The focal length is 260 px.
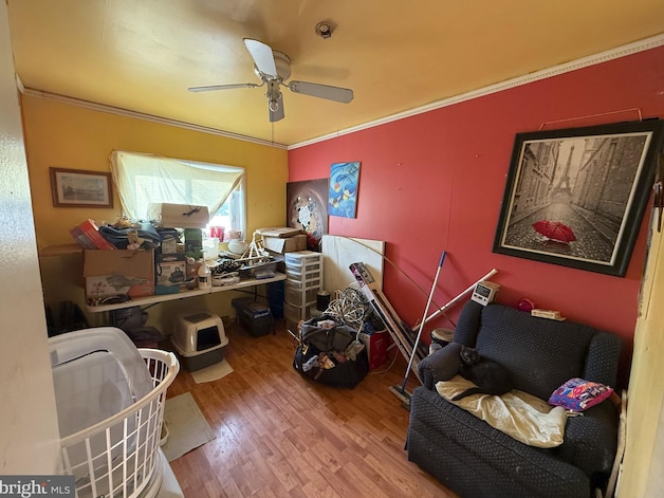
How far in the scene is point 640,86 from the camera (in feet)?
4.60

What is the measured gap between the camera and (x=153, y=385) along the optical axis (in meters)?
1.02

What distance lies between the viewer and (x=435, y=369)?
1580 mm

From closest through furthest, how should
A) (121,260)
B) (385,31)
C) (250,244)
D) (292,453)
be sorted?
(385,31) < (292,453) < (121,260) < (250,244)

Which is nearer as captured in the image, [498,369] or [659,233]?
[659,233]

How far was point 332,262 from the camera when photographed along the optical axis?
10.4 ft

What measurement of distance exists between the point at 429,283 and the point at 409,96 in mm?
1562

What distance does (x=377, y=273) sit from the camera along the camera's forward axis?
8.91ft

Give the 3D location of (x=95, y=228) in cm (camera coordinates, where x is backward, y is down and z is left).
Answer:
(-195, -15, 175)

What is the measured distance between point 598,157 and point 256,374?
2.88m

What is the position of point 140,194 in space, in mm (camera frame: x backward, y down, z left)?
(-2623, -546, 1908)

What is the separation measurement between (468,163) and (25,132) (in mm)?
3532

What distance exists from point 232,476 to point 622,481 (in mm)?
1757

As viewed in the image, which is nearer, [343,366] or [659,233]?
[659,233]

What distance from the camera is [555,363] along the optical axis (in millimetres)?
1561

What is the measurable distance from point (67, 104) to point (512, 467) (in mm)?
3903

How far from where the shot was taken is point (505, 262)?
1921 mm

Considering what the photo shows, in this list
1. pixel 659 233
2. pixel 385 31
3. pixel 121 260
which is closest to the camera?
pixel 659 233

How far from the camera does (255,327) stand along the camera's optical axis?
2971 millimetres

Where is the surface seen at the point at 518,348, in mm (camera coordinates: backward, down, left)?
(-1674, 628, -1178)

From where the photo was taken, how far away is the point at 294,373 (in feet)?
7.83

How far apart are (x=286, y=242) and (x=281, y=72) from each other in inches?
75.9

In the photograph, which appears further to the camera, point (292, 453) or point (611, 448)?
point (292, 453)
